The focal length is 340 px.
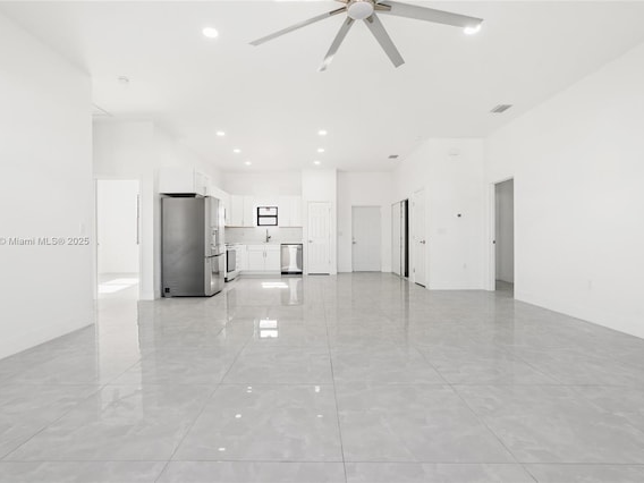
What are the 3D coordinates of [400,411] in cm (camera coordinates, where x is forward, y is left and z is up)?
(195, -44, -96)

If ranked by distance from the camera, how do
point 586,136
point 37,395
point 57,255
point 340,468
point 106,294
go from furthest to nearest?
point 106,294 → point 586,136 → point 57,255 → point 37,395 → point 340,468

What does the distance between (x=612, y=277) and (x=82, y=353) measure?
17.9ft

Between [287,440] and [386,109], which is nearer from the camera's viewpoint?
[287,440]

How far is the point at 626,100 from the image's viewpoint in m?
3.78

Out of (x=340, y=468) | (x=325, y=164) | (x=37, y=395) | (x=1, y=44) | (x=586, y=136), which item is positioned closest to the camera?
(x=340, y=468)

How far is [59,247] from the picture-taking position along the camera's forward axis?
3450 millimetres

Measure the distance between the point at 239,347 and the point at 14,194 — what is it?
2458 millimetres

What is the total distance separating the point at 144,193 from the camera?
5.54 m

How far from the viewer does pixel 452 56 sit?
3.72 meters

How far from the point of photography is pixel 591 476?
144 centimetres

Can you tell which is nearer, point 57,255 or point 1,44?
point 1,44

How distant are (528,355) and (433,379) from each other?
1.09 metres

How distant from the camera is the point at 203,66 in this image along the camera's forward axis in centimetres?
378

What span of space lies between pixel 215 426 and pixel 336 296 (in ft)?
14.0

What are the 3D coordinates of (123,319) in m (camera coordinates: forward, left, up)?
(4.21, 2.54, -0.99)

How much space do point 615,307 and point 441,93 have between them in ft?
10.7

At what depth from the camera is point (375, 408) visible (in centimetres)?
197

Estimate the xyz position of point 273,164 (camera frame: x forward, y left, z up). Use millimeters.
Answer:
(8854, 1277, 2002)

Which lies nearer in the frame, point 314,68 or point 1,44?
point 1,44

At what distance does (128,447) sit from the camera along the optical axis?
155 cm

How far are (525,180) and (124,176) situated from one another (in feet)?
21.2

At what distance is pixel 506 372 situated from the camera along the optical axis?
2.55 metres
